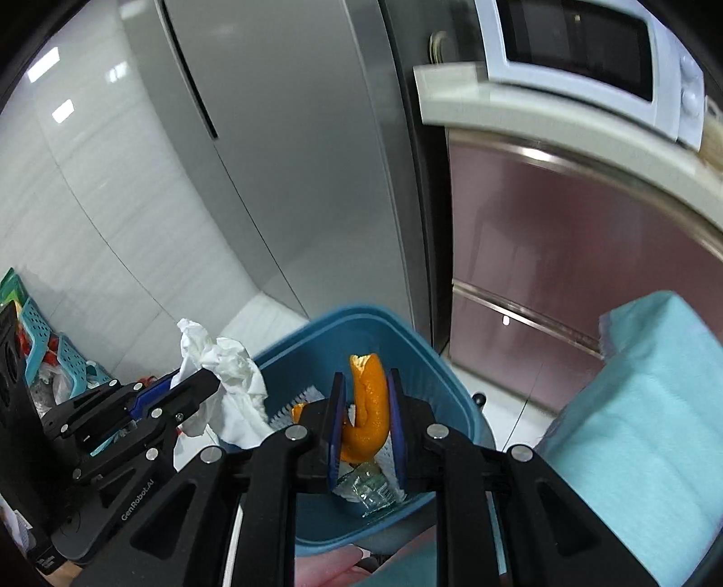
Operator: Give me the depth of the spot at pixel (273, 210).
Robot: Maybe 0.629 meters.
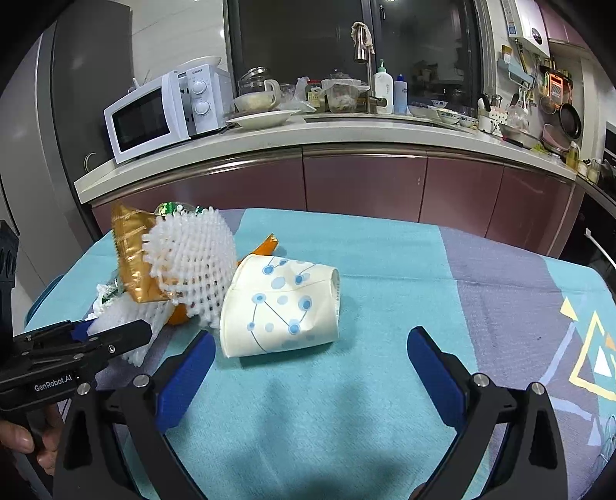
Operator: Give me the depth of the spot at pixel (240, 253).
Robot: Maybe 0.263 meters.
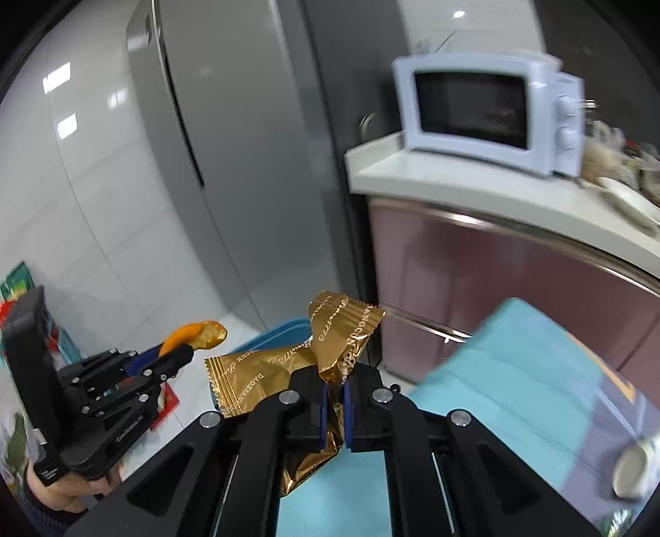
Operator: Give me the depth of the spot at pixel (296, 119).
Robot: Maybe 0.377 meters.
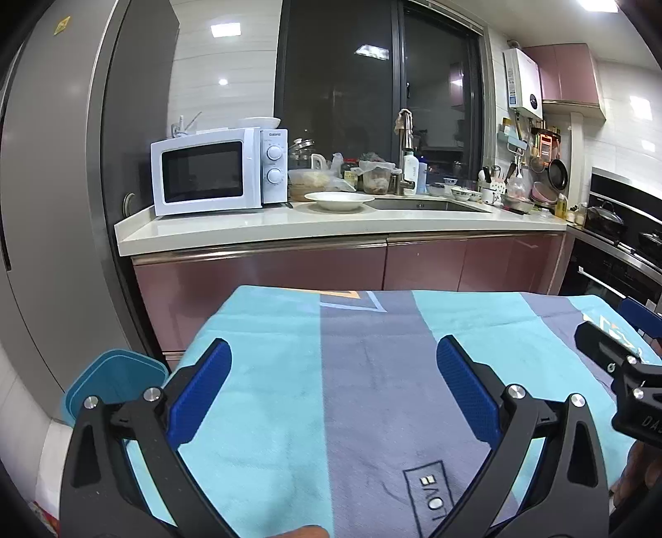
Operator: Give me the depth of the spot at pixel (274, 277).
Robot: Maybe 0.659 meters.
